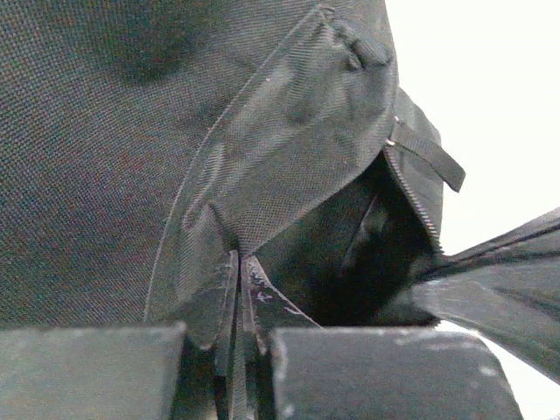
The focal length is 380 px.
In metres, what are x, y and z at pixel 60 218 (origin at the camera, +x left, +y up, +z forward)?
(0.074, -0.003, 0.121)

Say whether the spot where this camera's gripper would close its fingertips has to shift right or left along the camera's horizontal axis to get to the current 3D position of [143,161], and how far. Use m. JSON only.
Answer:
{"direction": "left", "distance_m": 0.036}

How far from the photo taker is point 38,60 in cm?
10.3

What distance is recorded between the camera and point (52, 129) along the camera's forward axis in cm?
11.2

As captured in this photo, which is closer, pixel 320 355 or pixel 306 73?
pixel 320 355

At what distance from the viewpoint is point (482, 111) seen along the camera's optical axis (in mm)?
299

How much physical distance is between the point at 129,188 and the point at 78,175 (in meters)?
0.020

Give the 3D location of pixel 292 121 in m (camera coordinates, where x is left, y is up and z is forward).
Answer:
(-0.005, 0.037, 0.159)

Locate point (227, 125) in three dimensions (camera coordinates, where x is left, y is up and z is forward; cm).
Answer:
(2.2, 3.5, 15.6)

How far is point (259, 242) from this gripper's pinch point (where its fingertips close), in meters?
0.015

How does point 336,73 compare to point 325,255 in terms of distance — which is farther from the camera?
point 325,255

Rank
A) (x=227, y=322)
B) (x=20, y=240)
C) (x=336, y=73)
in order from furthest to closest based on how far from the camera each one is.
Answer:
(x=336, y=73) > (x=20, y=240) > (x=227, y=322)

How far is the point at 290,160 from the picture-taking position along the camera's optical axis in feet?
0.504

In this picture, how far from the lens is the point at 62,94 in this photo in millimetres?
112

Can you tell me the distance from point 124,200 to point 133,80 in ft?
0.143

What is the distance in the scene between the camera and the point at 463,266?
0.139m

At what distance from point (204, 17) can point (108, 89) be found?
44 millimetres

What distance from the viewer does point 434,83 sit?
1.021 feet

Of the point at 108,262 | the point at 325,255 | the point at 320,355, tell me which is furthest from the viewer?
the point at 325,255

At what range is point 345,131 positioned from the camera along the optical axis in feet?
0.509

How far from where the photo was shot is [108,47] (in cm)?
11.6

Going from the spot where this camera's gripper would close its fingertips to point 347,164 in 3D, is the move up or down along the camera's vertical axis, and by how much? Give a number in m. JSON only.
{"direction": "up", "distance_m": 0.038}

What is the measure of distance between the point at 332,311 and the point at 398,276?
4.3 cm

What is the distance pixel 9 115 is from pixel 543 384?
0.347 m

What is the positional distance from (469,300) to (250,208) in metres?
0.087

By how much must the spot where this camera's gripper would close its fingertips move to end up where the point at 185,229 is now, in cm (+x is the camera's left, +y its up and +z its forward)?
(2.4, 1.2, 0.7)
